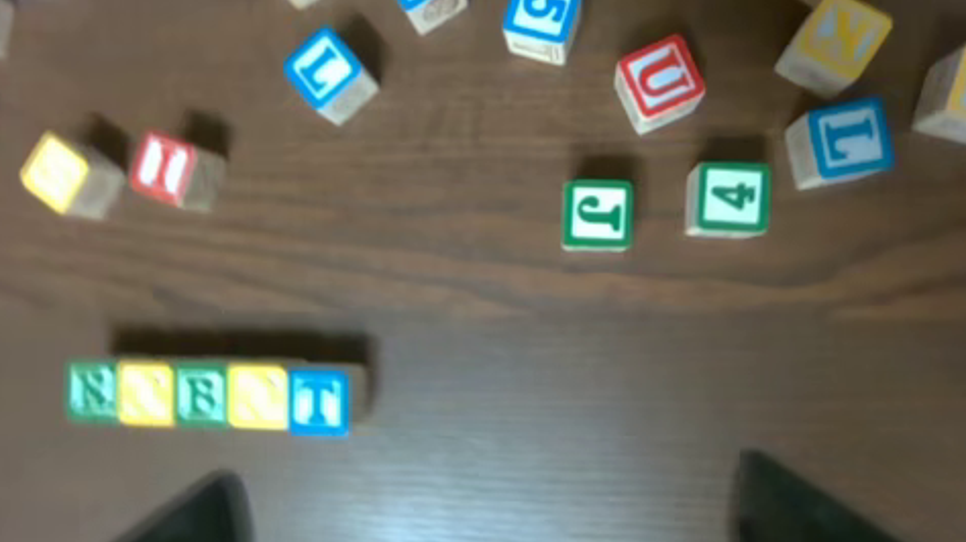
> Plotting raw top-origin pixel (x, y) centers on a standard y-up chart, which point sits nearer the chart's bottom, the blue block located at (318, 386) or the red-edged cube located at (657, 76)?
The red-edged cube
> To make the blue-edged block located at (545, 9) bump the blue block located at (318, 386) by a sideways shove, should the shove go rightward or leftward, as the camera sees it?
Leftward
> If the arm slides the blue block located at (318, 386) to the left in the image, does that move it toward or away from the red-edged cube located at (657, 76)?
Away from
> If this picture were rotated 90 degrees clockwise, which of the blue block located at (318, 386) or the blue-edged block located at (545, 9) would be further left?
The blue block
